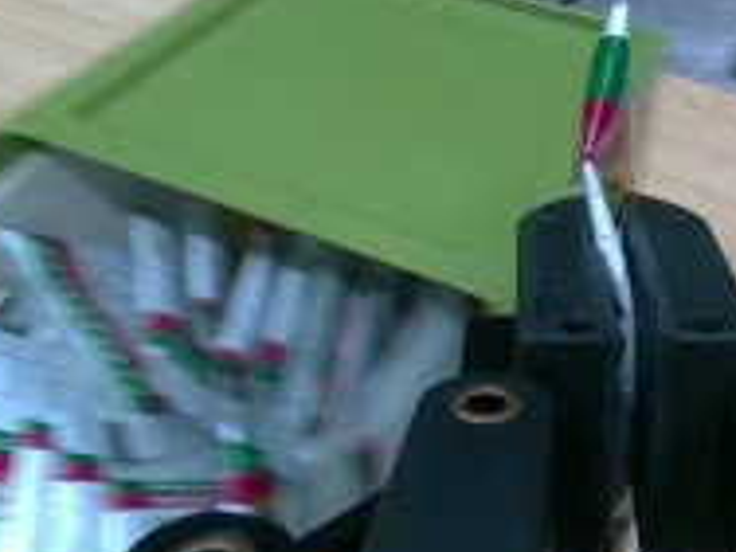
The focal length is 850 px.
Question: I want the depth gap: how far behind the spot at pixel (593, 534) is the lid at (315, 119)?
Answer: 5.8 in

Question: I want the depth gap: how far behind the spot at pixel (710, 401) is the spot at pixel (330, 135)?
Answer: 5.9 in

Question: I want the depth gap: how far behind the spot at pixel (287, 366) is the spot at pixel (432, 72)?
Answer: 1.4 in

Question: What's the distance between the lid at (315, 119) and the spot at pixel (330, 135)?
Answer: 0.3 in

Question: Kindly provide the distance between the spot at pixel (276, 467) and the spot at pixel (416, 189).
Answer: 2.8 in

